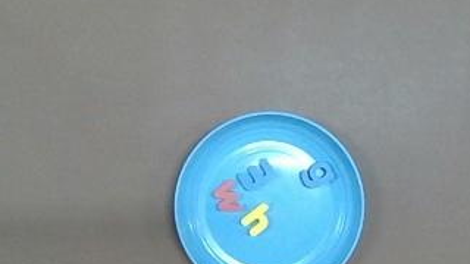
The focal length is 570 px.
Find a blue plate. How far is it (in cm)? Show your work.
Pixel: (270, 189)
Edges: (175, 206), (363, 206)
Apparent span = 363 − 175 = 188 px
Physical span ≈ 19.6 cm
Depth = focal length × physical span ÷ apparent span = 570 × 19.6 ÷ 188 = 59.4 cm
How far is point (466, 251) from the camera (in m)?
0.629
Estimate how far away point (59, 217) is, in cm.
60.3
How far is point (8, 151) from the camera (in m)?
0.594
